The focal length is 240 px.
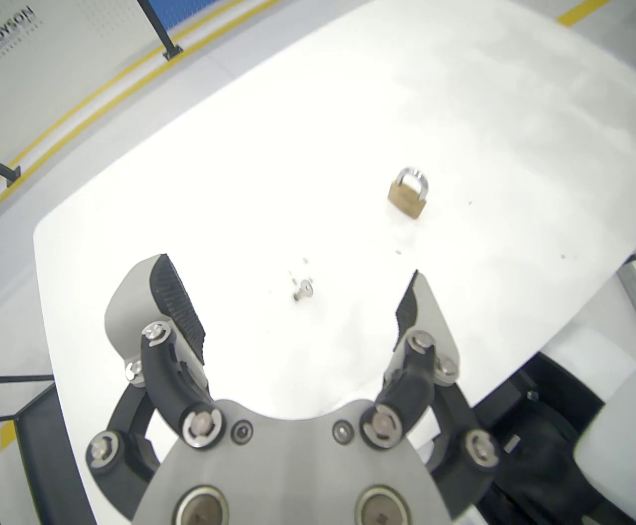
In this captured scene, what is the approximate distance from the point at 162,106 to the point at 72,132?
703 millimetres

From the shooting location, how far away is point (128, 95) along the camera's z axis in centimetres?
148.7

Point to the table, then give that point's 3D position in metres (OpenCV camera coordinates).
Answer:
(497, 98), at (0.289, -0.244, 0.323)

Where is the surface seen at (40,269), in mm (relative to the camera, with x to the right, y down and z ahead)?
(-445, 7, 375)

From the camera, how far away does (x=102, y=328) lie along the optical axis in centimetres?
31.5

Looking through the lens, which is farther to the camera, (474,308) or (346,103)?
(346,103)

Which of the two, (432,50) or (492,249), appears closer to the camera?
(492,249)

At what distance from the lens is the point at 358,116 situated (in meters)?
0.352

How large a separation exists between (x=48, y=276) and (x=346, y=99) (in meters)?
0.565

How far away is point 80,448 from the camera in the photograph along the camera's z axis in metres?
0.267

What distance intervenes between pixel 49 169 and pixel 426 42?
7.063ft

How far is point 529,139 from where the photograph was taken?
295mm

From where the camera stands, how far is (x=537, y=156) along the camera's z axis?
0.938 feet

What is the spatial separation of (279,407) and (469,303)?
23.0 cm

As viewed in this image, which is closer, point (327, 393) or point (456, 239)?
point (327, 393)

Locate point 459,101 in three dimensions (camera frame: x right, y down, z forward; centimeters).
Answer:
(23.4, -24.1, 33.2)

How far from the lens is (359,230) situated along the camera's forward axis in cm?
29.4

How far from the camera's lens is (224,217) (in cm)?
33.6
